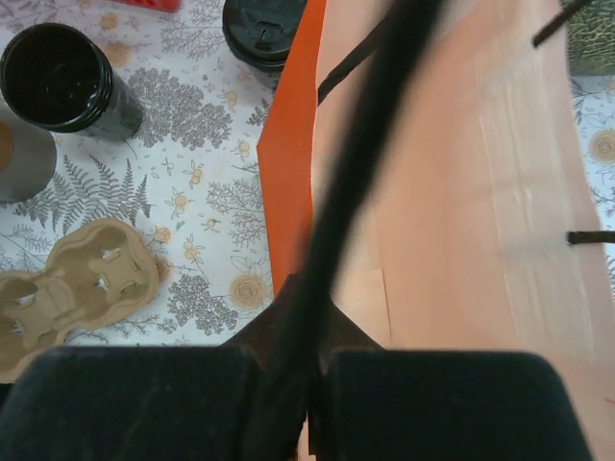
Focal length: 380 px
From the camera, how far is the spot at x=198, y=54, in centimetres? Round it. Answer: about 43 centimetres
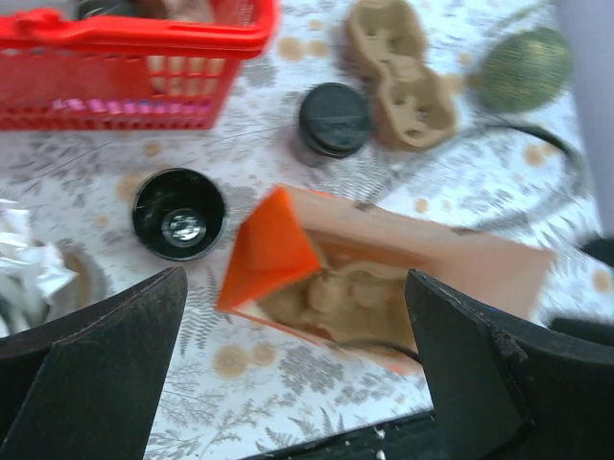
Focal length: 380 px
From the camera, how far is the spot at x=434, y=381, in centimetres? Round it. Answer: about 12 centimetres
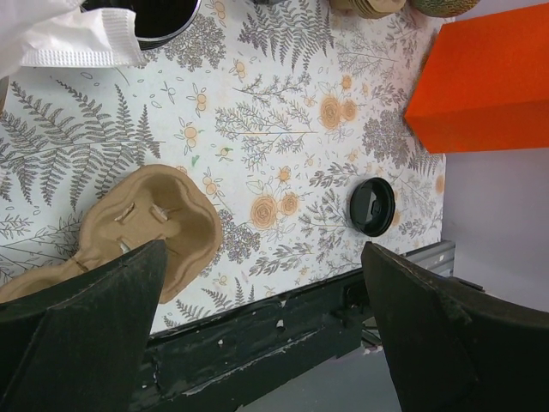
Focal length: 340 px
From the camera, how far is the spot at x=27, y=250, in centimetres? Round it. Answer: about 26 centimetres
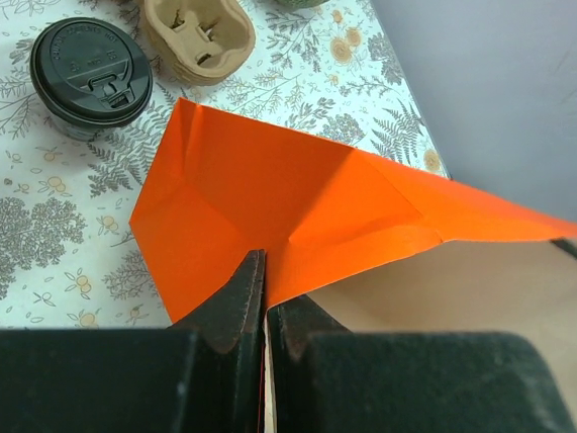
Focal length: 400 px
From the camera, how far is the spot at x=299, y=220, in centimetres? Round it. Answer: about 13 centimetres
